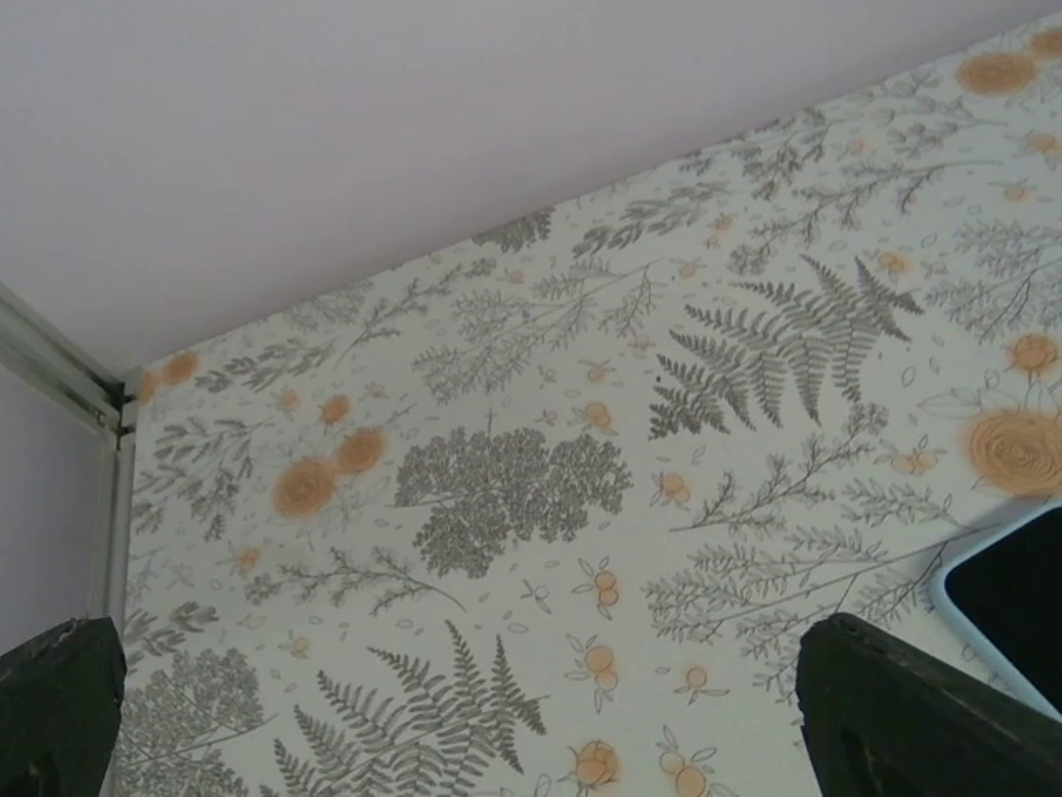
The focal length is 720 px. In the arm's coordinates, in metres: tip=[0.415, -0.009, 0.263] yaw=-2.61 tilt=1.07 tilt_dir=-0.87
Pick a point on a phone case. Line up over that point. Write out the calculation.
Phone case: pixel (956, 618)
Where the gripper would land: below the picture
Offset right in the picture: about 0.137 m
Offset up in the picture: about 0.066 m
Picture right, in the arm's axes = (cos(yaw), sin(yaw)) = (cos(-2.61), sin(-2.61)) = (-0.862, -0.507)
Picture up, in the arm's axes = (-sin(yaw), cos(yaw)) = (0.507, -0.862)
Move = offset right * picture right + offset up * picture up = 0.137 * (-0.862, -0.507) + 0.066 * (0.507, -0.862) = (-0.085, -0.126) m
New position = tip + move = (0.415, -0.009) + (-0.085, -0.126) = (0.330, -0.135) m
Length of the move = sqrt((-0.085)^2 + (-0.126)^2) = 0.152 m
Lined up before moving (within 0.02 m)? 0.152 >= 0.02, so no
